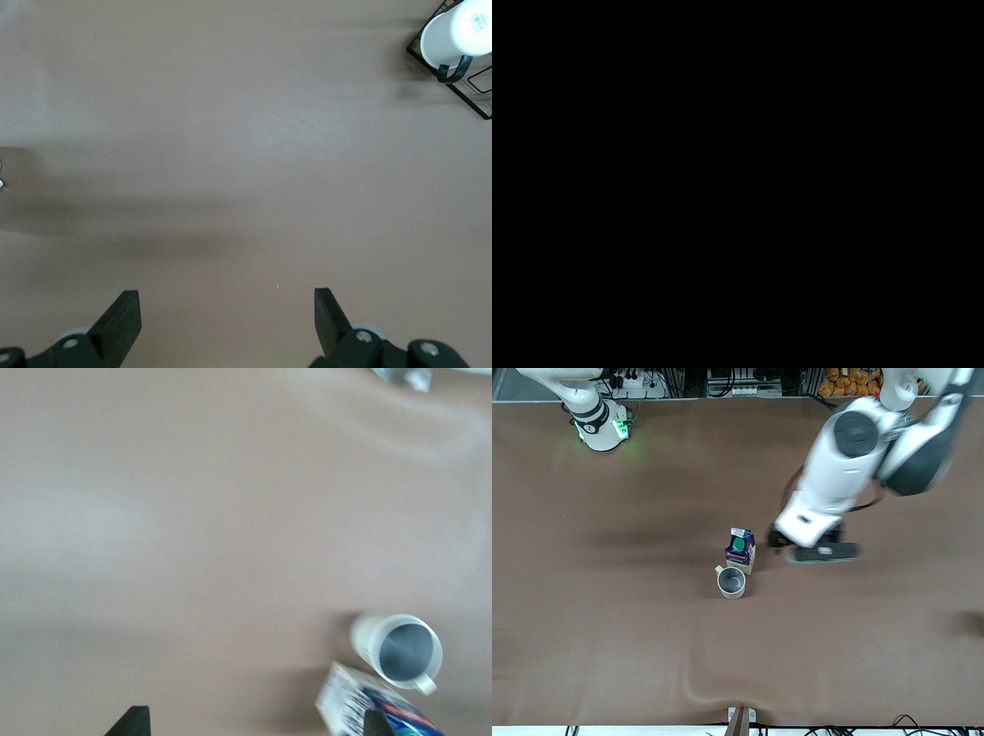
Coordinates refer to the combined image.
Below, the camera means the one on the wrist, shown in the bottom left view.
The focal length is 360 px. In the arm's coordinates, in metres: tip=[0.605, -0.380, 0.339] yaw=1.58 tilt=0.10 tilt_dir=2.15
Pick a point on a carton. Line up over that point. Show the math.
Carton: at (350, 706)
Spot straight below the gripper: (252, 629)
Error right in the picture ≈ 0.105 m
Error up in the picture ≈ -0.075 m
Picture right, in the arm's axes = (cos(yaw), sin(yaw)) = (cos(1.58), sin(1.58)) = (-0.009, 1.000)
Picture up, in the arm's axes = (-sin(yaw), cos(yaw)) = (-1.000, -0.009)
Move = error right × picture right + error up × picture up = 0.105 × (-0.009, 1.000) + (-0.075) × (-1.000, -0.009) = (0.074, 0.106) m
Target = tip + move = (0.605, -0.380) + (0.074, 0.106) = (0.679, -0.274) m
Distance to move = √(0.074² + 0.106²) = 0.129 m
Already lined up (within 0.02 m)? 0.129 ≥ 0.02, so no
